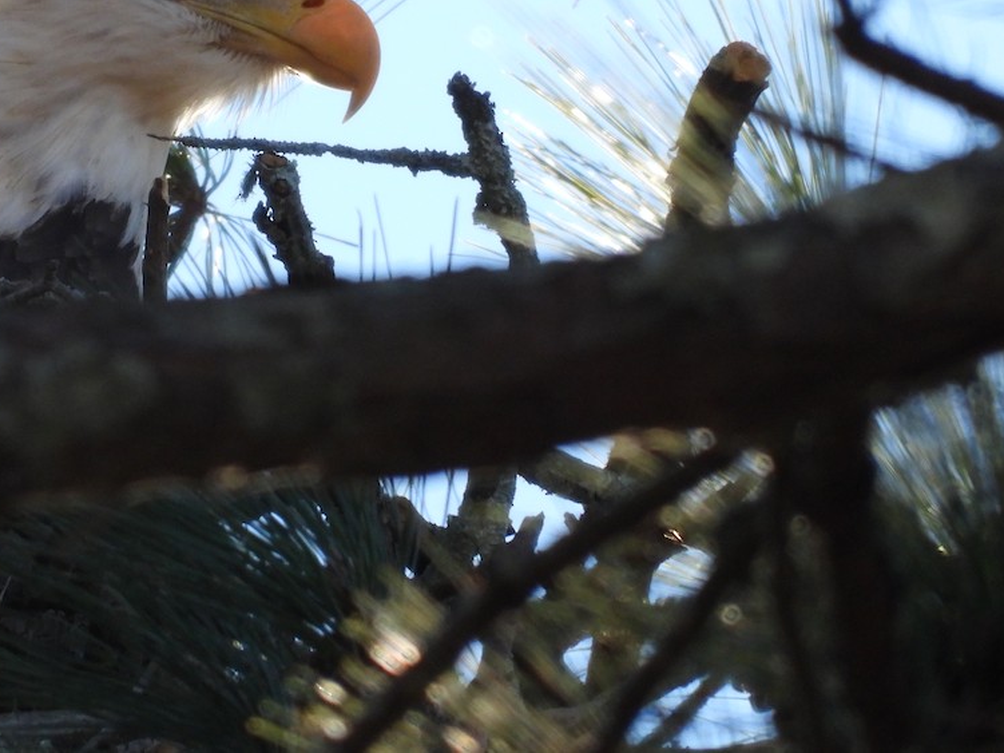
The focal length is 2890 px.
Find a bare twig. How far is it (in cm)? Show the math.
Position in the image: (340, 151)
Opposite edges: (154, 135), (468, 165)
Span in the image = √((468 − 154)² + (165 − 135)²) = 315 px
Real span ≈ 11.4 cm
Depth = focal length × real span / span in the image = 2890 × 11.4 / 315 = 104.6 cm
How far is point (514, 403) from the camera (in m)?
0.671
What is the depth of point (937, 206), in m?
0.671
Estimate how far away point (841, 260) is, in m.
0.670
